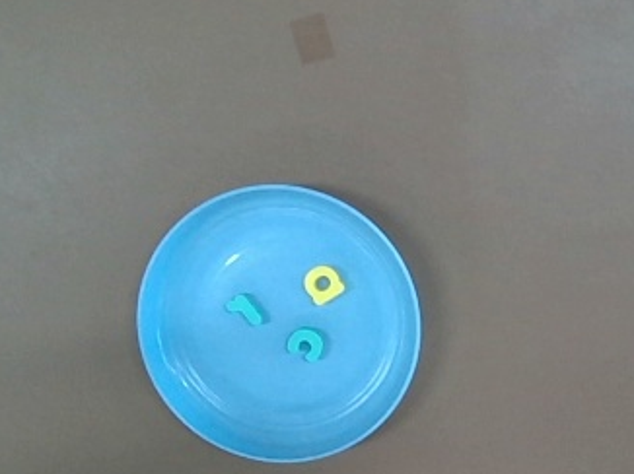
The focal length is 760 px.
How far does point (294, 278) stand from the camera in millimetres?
542

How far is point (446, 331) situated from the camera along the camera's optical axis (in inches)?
21.09

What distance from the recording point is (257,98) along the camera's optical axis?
1.769 feet

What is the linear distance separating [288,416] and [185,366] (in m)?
0.082

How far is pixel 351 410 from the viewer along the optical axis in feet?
1.770

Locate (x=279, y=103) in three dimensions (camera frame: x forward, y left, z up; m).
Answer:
(0.537, 0.024, 0.090)

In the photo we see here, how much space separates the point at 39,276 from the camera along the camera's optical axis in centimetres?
57.4

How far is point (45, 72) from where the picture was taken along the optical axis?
0.558 m

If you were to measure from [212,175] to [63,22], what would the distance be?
0.141 m

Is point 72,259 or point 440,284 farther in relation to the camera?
point 72,259

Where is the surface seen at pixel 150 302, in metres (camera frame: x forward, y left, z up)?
(0.541, 0.113, -0.046)

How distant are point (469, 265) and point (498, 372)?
8.2cm

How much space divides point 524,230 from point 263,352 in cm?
20.6

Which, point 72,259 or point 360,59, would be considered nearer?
point 360,59

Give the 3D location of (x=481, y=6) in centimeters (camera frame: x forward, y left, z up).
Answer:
(51.2, -11.1, 15.4)

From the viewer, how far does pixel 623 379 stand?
0.521 meters

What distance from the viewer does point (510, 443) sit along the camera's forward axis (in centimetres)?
53.7

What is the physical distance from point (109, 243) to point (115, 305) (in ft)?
0.148

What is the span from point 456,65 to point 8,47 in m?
0.305

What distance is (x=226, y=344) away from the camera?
55.2cm
